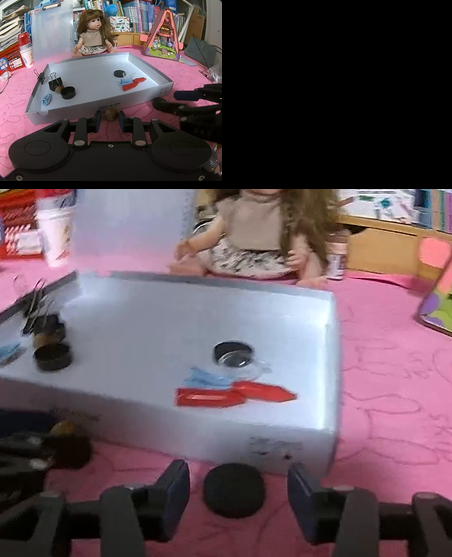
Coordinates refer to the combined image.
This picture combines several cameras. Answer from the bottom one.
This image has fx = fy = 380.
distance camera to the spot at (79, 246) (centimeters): 58.5
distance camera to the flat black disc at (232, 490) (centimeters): 19.0
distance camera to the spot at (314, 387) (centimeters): 28.3
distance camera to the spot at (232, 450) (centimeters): 20.5
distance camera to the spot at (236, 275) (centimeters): 51.0
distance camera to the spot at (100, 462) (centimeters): 21.2
